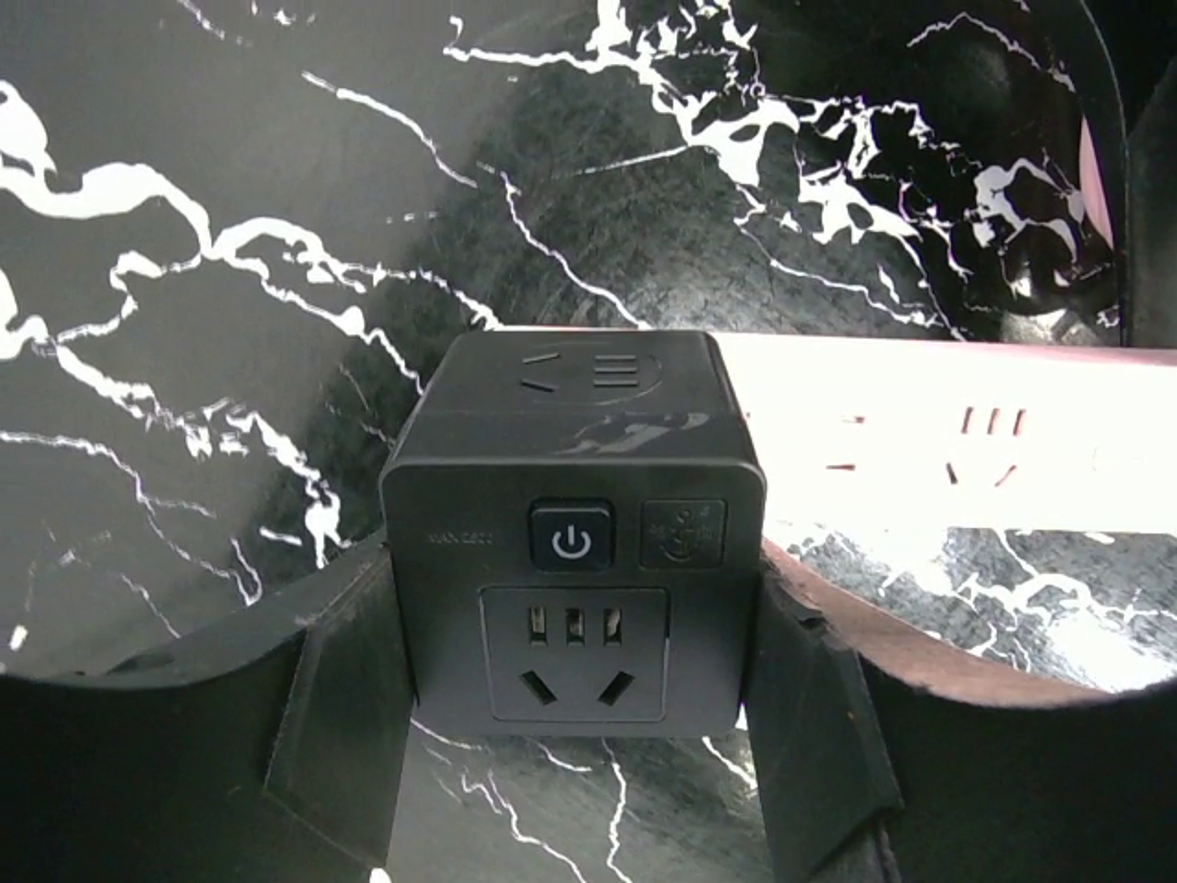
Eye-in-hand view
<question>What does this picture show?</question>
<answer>A gripper is holding a black cube-shaped power adapter above a black marble-patterned surface with white veins, where a pale pink power strip is lying.</answer>
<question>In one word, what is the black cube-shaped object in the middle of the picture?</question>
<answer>Adapter</answer>
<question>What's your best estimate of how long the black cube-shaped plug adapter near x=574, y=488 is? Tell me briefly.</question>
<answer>84 mm, roughly.</answer>
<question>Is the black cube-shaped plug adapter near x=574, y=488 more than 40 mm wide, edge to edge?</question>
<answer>Yes.</answer>
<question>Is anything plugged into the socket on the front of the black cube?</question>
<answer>No, the socket on the front of the black cube is empty.</answer>
